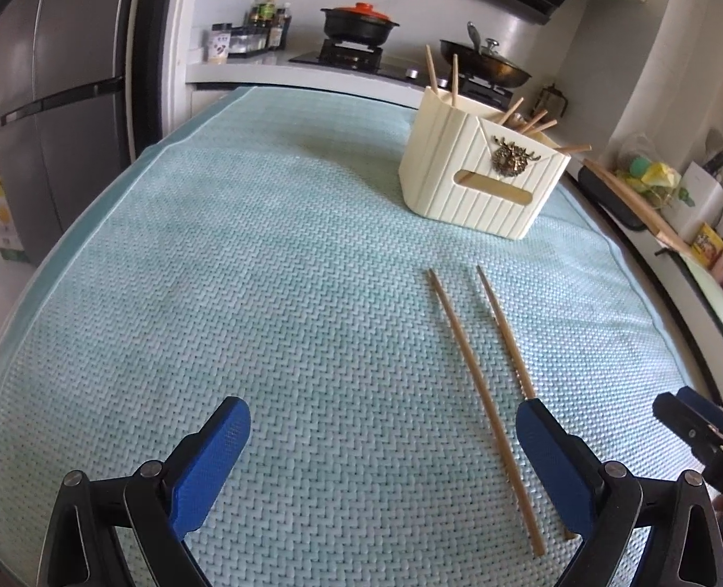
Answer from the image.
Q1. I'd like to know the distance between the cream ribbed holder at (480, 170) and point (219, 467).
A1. About 32.1 cm.

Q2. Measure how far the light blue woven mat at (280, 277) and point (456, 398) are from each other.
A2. About 15.2 cm.

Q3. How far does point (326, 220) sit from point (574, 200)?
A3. About 58.3 cm.

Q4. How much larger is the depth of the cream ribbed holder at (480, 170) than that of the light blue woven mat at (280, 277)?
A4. About 5.7 cm.

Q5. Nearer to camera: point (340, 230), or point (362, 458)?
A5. Point (362, 458).

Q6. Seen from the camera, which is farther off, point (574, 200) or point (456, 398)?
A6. Point (574, 200).

